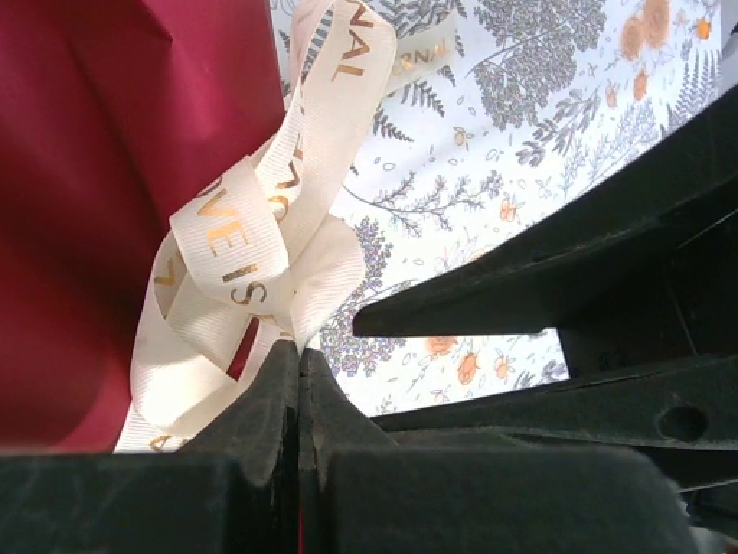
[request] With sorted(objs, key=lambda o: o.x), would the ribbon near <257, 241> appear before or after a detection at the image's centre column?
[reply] before
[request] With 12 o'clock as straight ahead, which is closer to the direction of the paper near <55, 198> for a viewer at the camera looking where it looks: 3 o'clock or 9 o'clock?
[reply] 9 o'clock
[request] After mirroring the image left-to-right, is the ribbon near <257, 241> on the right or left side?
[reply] right
